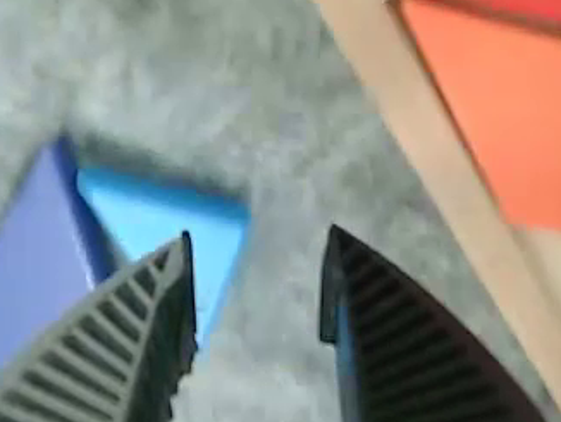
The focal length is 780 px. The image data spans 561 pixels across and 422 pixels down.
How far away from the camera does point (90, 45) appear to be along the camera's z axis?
14.1cm

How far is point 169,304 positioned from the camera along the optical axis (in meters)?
0.113

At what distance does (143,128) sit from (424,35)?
0.183 feet

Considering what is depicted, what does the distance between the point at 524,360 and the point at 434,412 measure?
0.321ft

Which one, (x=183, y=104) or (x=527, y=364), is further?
(x=527, y=364)

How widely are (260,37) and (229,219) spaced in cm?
3.6

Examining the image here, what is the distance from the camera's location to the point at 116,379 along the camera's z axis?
0.096 metres

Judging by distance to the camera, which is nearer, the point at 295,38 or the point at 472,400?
the point at 472,400

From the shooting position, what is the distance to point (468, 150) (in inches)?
5.82

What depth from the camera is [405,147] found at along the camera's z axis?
0.479 feet

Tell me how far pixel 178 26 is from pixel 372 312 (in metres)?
0.065

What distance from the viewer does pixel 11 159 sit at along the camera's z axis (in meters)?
0.151

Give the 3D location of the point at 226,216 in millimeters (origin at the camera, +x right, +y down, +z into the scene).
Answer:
(-11, 1, 154)

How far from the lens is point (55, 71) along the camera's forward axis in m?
0.144

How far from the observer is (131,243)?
15.5 cm

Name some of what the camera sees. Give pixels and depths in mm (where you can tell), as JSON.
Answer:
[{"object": "light blue triangle", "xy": [171, 229]}, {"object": "tray", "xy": [470, 186], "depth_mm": 150}, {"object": "darker blue triangle", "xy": [12, 283], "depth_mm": 157}]

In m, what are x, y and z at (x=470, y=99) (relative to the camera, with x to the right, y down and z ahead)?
(0.034, -0.020, 0.140)

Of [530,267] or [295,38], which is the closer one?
[295,38]
